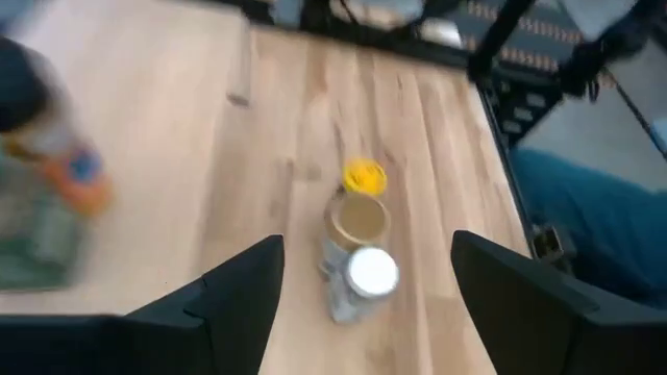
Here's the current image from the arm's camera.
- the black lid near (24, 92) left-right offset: 0.158 metres to the left
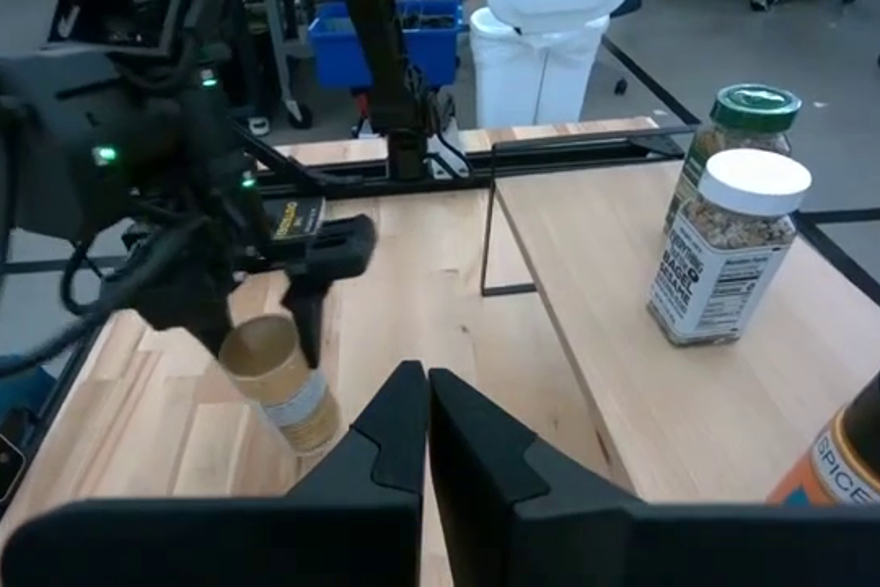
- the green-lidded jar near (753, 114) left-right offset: 0.209 metres to the right
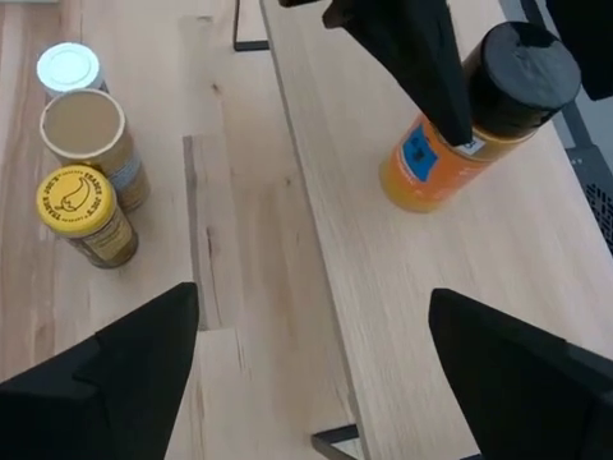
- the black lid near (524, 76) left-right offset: 0.088 metres to the right
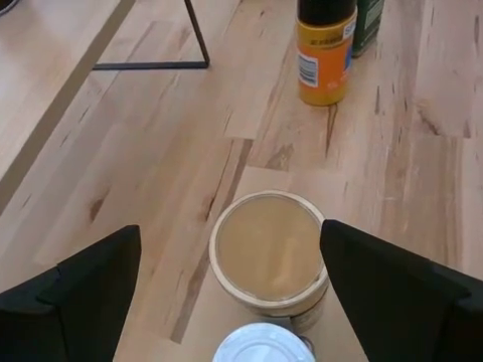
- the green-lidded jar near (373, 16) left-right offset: 0.158 metres to the right
